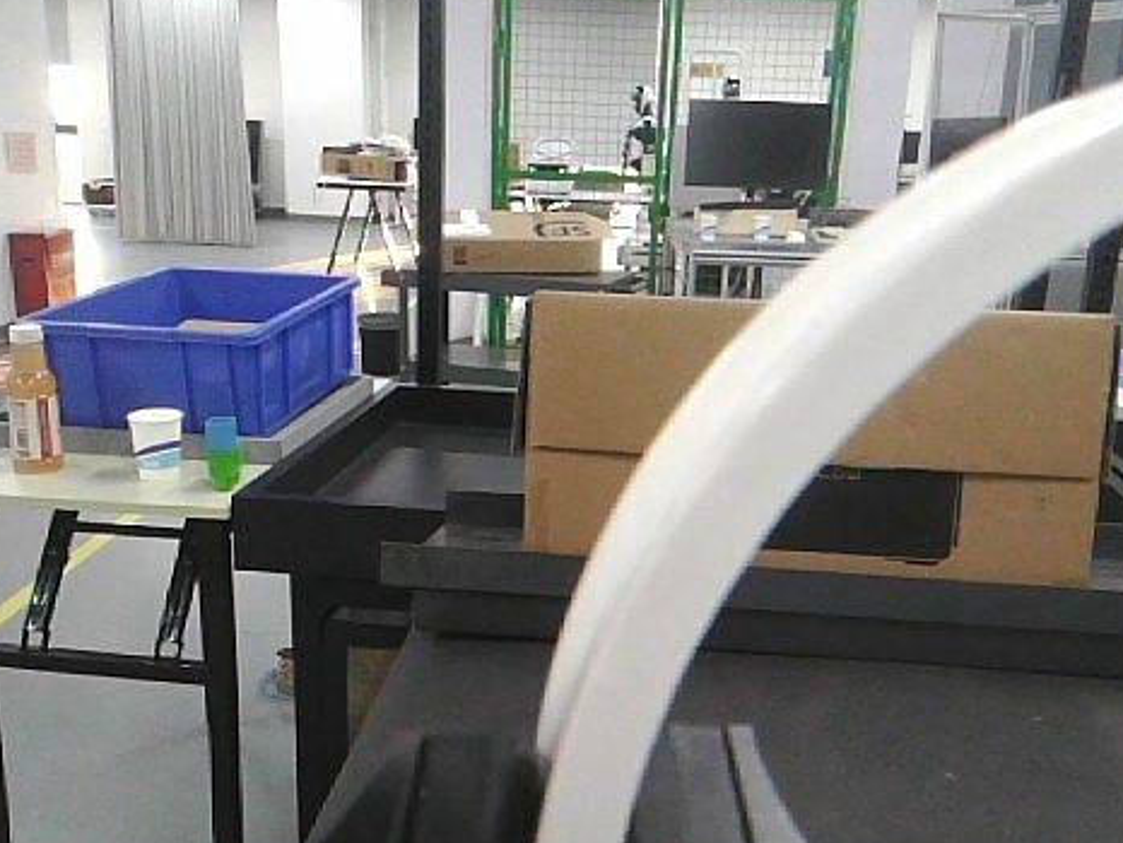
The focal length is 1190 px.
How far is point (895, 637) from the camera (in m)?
0.992
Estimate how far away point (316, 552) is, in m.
1.434
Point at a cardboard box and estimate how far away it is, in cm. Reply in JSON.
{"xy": [555, 251], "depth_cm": 327.2}
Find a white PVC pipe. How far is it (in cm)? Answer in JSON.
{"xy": [880, 304], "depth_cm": 8.1}
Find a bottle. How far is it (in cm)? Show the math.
Pixel: (30, 384)
Endpoints: (26, 322), (39, 471)
Span in pixels = sqrt((39 - 26)^2 + (471 - 322)^2) = 150 px
True span ≈ 19.0 cm
Distance = focal length * true span / span in pixels = 1190 * 19.0 / 150 = 150.7 cm
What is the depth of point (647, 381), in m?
0.972
